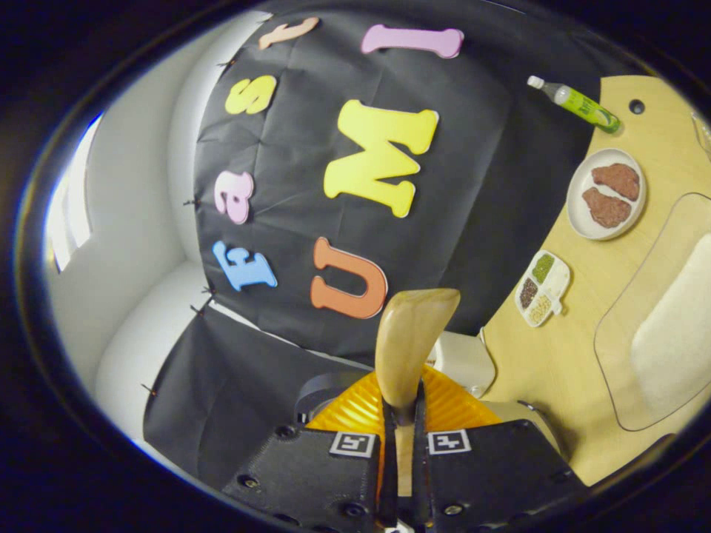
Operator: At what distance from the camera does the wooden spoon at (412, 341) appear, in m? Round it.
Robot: Estimated at 0.09 m.
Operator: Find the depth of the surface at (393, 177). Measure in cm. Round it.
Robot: 59 cm or so.
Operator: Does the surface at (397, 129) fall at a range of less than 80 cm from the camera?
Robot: Yes.
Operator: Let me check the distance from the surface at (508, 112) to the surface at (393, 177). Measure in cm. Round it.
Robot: They're about 37 cm apart.
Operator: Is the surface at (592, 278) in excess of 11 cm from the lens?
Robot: Yes.
